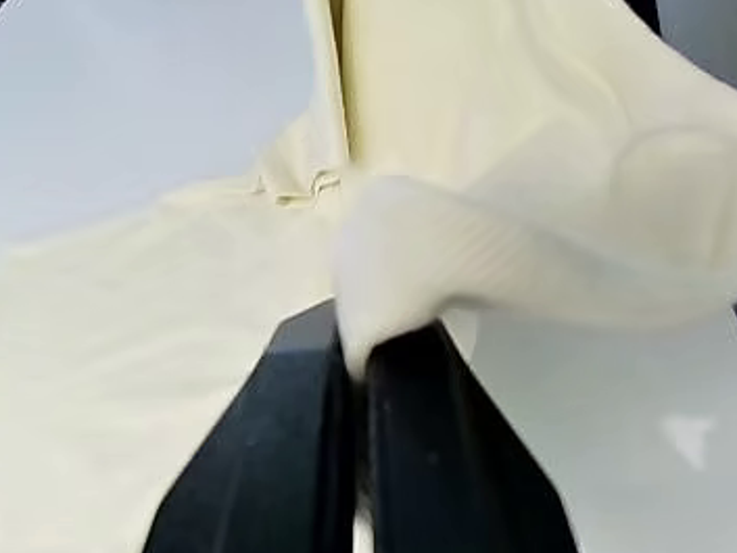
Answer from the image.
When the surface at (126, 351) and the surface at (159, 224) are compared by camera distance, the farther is the surface at (159, 224).
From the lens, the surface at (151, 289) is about 13.9 inches away.
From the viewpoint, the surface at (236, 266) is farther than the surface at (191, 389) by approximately 2.1 inches.
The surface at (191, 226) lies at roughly 15.1 inches from the camera.
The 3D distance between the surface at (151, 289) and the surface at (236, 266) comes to 2.1 inches.
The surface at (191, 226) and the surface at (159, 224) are 1.1 inches apart.
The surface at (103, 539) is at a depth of 9.7 inches.
